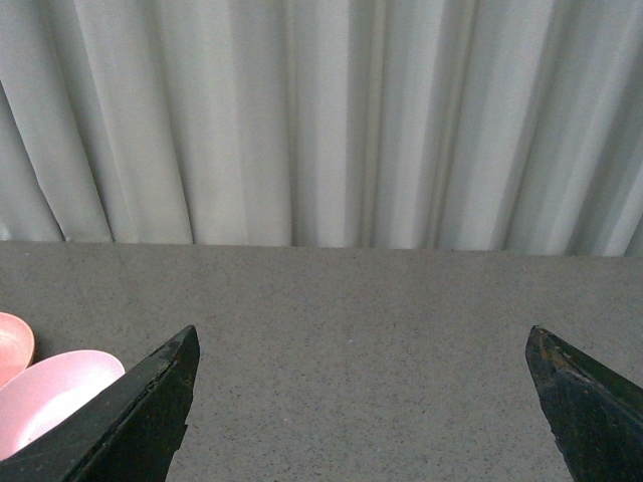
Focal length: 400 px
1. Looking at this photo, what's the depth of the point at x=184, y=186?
26.1 inches
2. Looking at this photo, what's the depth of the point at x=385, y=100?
24.4 inches
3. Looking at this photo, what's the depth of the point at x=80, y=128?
24.1 inches
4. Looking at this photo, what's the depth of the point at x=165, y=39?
21.5 inches
